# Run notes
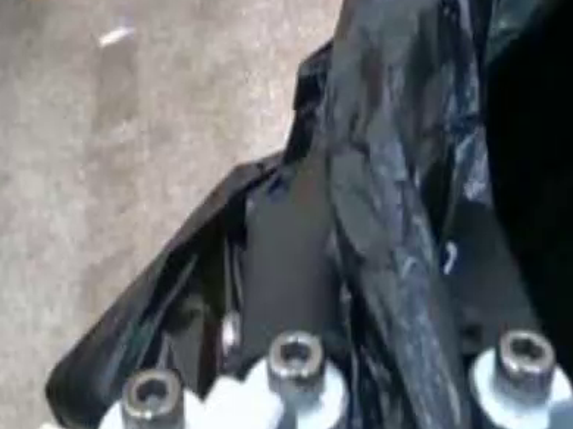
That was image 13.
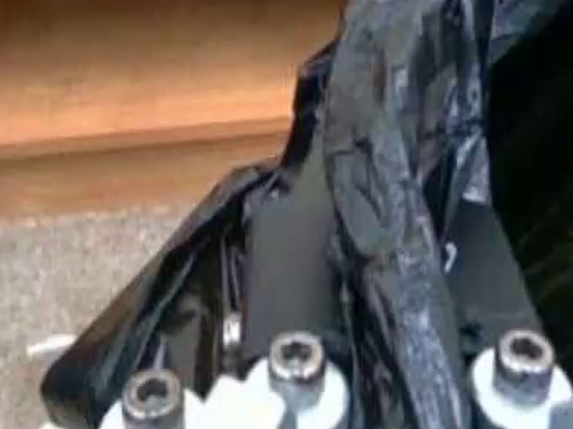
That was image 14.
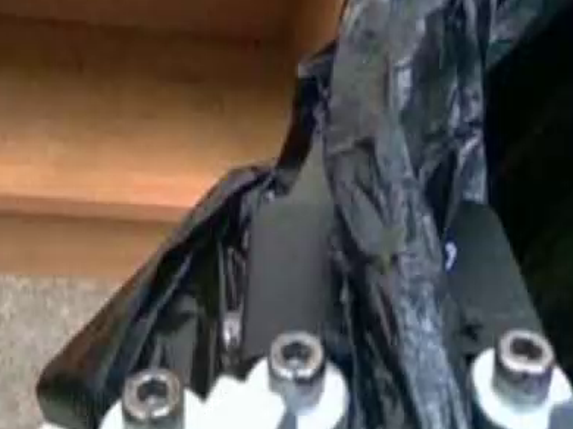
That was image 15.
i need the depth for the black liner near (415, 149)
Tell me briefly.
The depth is 105 mm.

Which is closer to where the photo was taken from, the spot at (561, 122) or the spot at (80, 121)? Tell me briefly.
The nearer one is the spot at (561, 122).

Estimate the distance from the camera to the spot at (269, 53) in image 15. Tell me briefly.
Close to 850 mm.

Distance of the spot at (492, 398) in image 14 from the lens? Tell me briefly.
Approximately 90 mm.

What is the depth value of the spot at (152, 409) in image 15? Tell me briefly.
Approximately 87 mm.

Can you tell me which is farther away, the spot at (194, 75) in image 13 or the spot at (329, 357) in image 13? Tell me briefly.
The spot at (194, 75) in image 13, it's more distant.

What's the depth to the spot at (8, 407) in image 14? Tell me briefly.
Around 532 mm.

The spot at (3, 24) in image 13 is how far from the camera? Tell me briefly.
Somewhere near 874 mm.

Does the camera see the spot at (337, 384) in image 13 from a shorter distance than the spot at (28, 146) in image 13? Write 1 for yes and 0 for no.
1

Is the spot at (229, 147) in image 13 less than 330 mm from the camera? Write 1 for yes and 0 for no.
0

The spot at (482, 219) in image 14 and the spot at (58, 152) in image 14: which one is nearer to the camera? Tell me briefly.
It's the spot at (482, 219) in image 14.

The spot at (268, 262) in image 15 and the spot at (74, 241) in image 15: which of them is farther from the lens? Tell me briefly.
The spot at (74, 241) in image 15 is further away.

